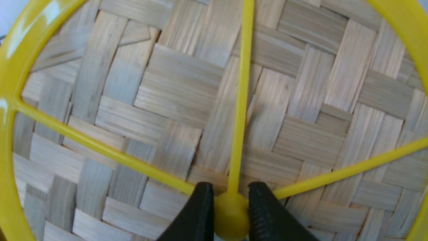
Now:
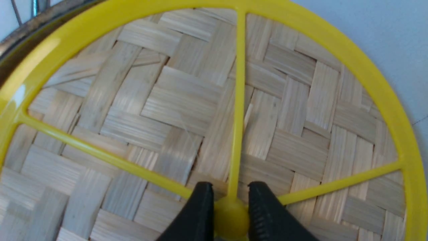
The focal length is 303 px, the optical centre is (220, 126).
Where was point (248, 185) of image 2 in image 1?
on the gripper
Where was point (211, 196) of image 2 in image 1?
on the gripper
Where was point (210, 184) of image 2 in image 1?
on the gripper
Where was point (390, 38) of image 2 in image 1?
out of view
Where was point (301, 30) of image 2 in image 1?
out of view
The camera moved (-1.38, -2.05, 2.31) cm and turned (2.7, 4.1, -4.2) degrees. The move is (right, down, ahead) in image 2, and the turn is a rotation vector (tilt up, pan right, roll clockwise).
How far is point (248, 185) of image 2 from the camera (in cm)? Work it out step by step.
In image 1: it moves with the camera, so can't triangulate
Depth ≈ 11.7 cm
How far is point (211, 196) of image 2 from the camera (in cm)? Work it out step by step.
In image 1: it moves with the camera, so can't triangulate
Depth ≈ 10.3 cm
